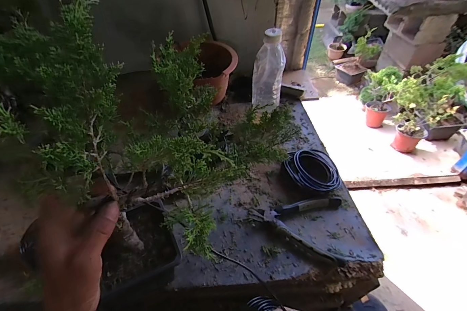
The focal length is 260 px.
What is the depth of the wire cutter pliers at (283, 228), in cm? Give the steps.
Edges: (249, 209), (336, 208)
Actual span across the line of sight ≈ 14.7 cm
Span in pixels = √((336 − 249)² + (209 − 208)²) = 87 px
Depth = focal length × actual span / span in pixels = 260 × 14.7 / 87 = 43.9 cm
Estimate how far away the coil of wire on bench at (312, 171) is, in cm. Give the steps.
Edges: (282, 162), (341, 182)
Actual span across the line of sight ≈ 11.6 cm
Span in pixels = √((341 − 282)² + (182 − 162)²) = 62 px
Depth = focal length × actual span / span in pixels = 260 × 11.6 / 62 = 48.6 cm
